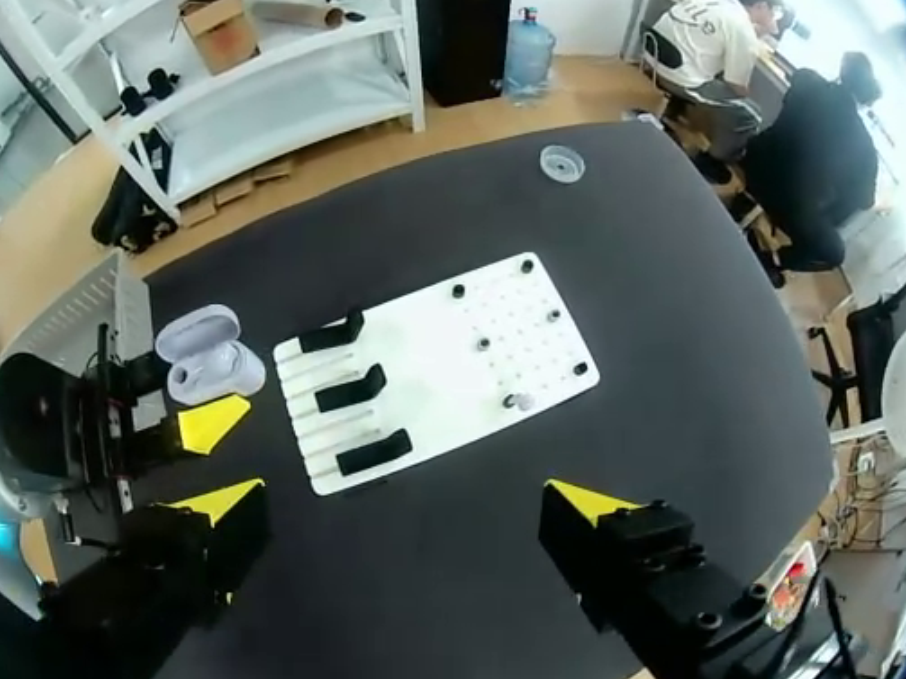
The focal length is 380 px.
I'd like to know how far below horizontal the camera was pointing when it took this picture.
70 degrees.
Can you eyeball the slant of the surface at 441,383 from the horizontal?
0 degrees.
